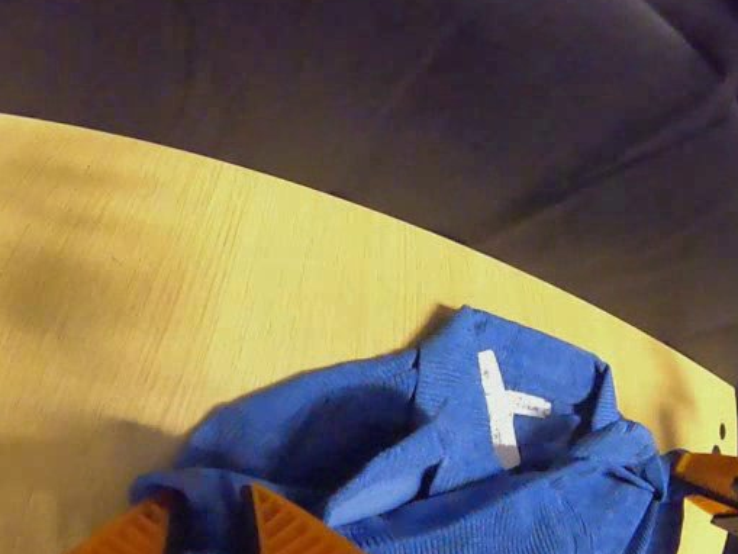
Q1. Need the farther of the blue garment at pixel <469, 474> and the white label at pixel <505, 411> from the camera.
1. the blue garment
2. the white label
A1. 2.

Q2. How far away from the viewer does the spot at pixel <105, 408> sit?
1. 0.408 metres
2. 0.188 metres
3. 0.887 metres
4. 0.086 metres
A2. 2.

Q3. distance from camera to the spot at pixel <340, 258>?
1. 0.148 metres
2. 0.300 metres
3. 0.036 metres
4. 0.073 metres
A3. 2.

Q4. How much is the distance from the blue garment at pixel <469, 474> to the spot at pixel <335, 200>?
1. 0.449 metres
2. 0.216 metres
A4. 2.

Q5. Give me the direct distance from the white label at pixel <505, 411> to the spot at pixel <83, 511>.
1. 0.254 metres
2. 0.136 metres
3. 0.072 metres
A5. 1.

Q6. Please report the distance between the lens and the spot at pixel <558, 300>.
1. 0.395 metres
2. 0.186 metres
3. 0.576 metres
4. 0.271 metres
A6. 1.

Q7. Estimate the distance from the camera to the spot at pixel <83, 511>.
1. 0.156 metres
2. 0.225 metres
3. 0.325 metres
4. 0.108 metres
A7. 1.

